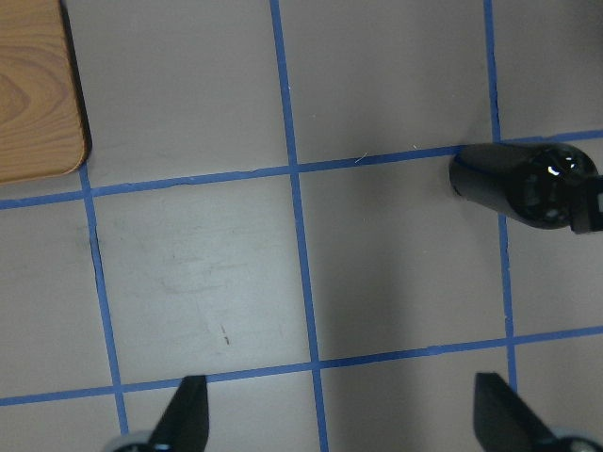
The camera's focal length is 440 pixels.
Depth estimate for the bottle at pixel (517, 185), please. 36.1 centimeters
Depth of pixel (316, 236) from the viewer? 51.8 centimeters
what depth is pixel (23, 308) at 51.7 centimeters
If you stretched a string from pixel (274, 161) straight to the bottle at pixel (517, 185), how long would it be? 26.2 centimeters
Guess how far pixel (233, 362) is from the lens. 53.0 centimeters
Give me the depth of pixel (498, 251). 52.5 centimeters
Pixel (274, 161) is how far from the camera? 50.8 centimeters
